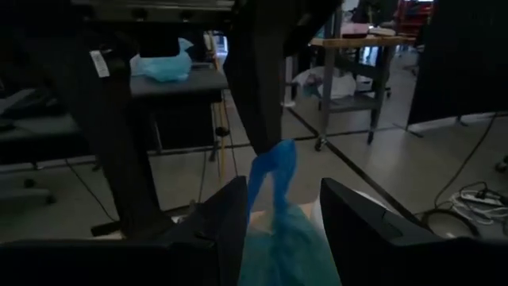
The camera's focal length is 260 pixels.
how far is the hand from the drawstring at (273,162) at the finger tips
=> That's about 0.5 in.
